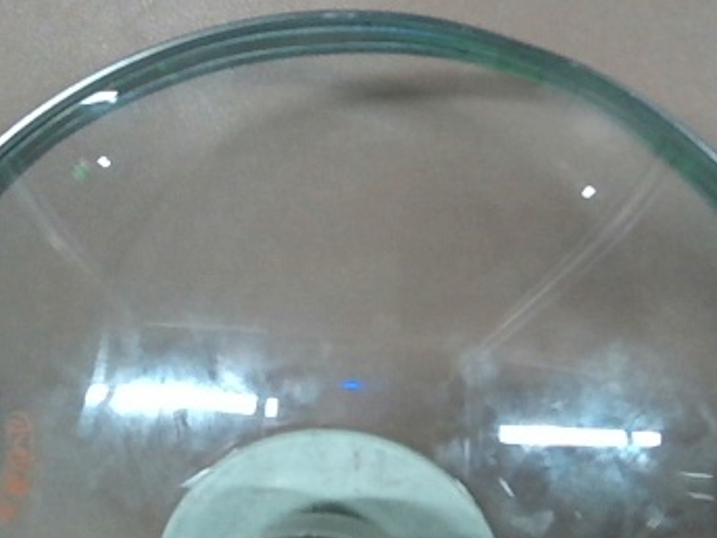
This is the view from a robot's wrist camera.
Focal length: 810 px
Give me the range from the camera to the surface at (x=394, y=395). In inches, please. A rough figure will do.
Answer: 10 inches or so.
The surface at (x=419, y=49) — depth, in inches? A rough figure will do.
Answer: Somewhere near 8 inches.
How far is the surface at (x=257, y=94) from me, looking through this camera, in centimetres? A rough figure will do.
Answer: Depth: 24 centimetres.
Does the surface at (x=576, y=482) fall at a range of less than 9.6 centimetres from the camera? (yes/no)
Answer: No
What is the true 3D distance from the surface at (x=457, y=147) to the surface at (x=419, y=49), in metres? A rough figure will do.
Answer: 0.05 metres or so.
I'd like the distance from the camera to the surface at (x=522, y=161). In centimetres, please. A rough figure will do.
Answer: Approximately 24 centimetres.
